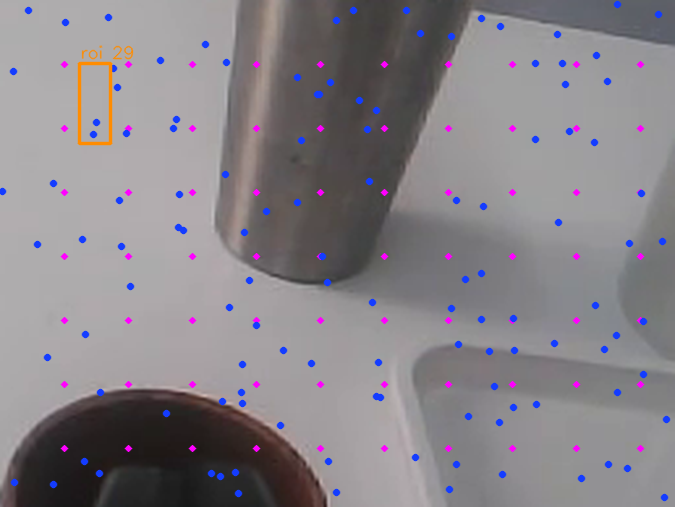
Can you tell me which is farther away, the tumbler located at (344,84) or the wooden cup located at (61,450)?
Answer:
The tumbler.
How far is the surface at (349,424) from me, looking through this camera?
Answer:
16.4 in.
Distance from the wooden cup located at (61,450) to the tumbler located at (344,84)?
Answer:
7.3 in.
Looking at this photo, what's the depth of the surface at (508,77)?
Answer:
27.1 in.
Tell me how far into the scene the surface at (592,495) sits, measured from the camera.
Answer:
16.4 in.
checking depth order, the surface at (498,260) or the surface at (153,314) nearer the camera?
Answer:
The surface at (153,314).
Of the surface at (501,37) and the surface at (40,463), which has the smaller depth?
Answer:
The surface at (40,463).
